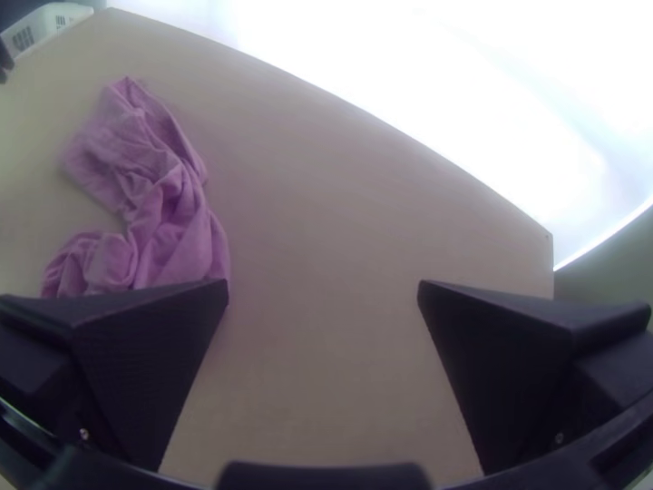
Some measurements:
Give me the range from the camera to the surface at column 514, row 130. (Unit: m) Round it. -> From the viewpoint of this photo, the surface at column 514, row 130 is 0.58m away.
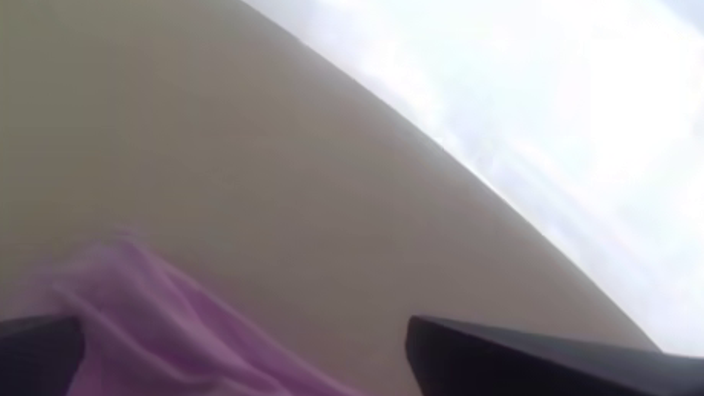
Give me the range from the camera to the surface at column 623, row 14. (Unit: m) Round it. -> From the viewpoint of this photo, the surface at column 623, row 14 is 0.44m away.
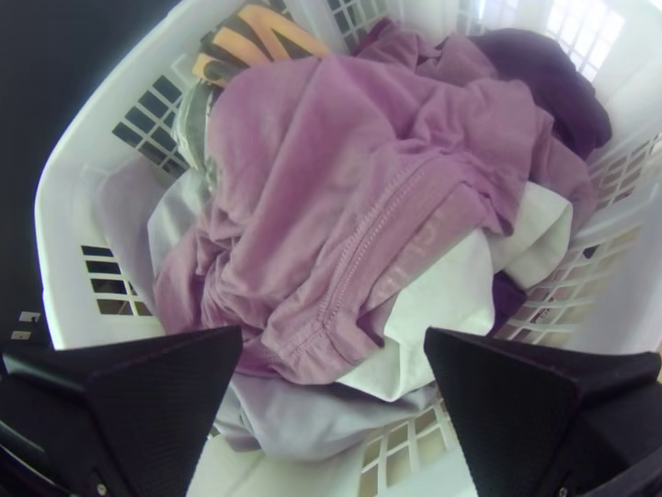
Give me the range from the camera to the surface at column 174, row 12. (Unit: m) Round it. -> From the viewpoint of this photo, the surface at column 174, row 12 is 0.21m away.
